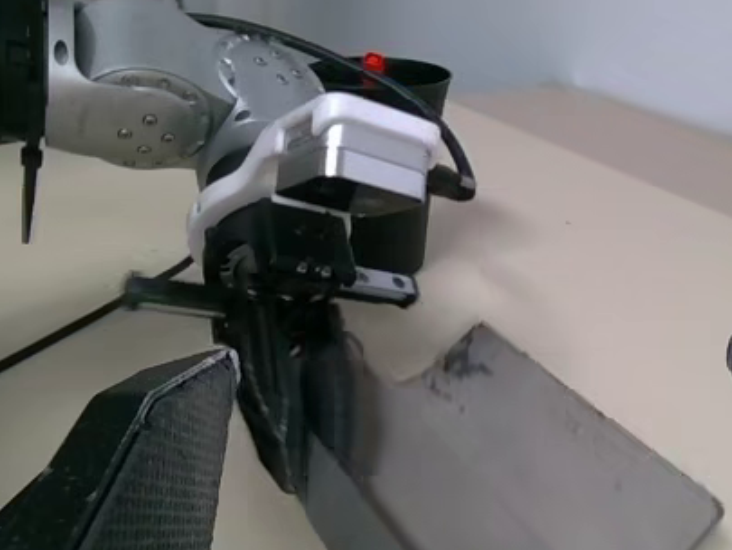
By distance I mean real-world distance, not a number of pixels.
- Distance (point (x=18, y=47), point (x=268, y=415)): 6.4 inches
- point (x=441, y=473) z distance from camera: 10.9 inches
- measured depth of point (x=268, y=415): 9.5 inches
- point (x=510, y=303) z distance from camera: 15.7 inches
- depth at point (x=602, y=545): 9.5 inches
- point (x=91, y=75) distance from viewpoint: 11.0 inches
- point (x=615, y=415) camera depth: 11.9 inches
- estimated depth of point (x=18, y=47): 10.7 inches
